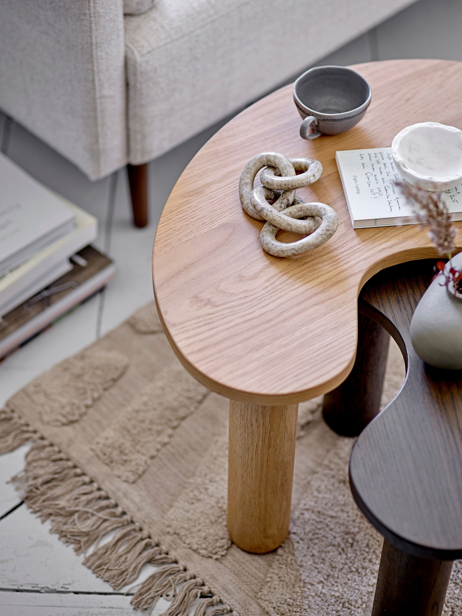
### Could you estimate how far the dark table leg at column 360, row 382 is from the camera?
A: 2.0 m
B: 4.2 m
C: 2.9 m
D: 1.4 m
D: 1.4 m

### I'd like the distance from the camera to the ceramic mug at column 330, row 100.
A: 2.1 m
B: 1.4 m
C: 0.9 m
B: 1.4 m

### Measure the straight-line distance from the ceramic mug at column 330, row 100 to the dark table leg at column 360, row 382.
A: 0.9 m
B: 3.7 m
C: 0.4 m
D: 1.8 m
C: 0.4 m

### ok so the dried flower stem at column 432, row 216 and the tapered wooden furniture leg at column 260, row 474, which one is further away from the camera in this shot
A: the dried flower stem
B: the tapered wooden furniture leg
B: the tapered wooden furniture leg

